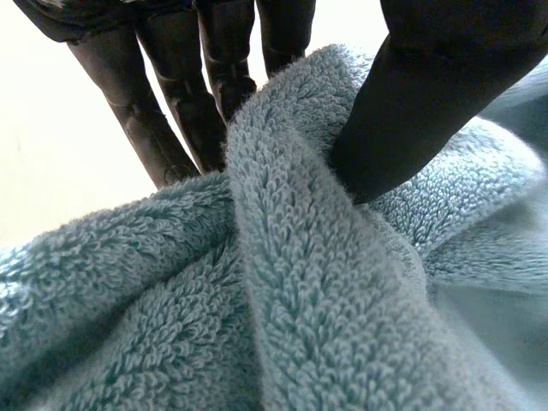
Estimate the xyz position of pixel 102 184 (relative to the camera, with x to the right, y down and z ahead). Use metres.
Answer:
(-0.283, -0.039, 0.549)

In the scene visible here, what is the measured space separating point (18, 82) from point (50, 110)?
75 mm

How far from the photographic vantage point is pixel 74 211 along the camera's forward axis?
52.6 cm

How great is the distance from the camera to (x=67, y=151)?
0.557 meters

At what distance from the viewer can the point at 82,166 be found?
1.817ft

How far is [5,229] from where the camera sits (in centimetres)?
49.8

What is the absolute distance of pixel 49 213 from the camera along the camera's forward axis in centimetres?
51.8

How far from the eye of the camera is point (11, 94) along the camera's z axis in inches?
22.26

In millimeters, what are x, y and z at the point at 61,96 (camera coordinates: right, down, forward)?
(-373, -196, 581)

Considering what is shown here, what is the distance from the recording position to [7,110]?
55.6 cm

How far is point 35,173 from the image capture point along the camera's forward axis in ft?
1.753

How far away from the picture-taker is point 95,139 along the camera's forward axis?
1.871ft

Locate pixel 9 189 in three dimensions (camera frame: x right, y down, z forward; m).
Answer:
(-0.413, -0.029, 0.518)
